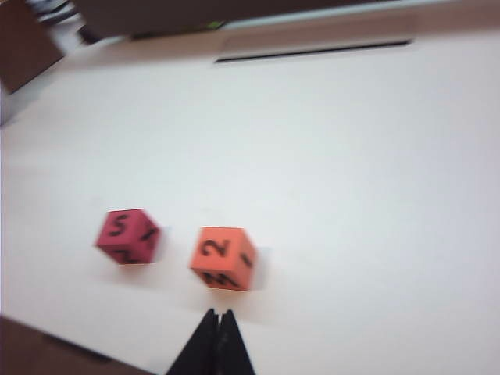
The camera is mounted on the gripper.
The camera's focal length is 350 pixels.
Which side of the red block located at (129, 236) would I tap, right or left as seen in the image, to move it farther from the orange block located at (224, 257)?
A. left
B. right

B. right

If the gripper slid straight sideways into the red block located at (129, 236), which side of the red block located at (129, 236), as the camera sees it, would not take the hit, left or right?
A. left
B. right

A. left

